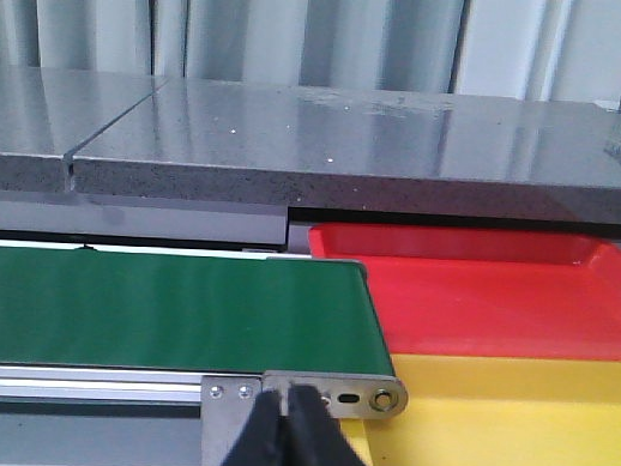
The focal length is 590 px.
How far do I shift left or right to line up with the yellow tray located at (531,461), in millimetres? 149mm to the right
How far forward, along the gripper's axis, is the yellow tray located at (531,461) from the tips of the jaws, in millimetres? 206mm
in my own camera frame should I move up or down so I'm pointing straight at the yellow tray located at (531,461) down
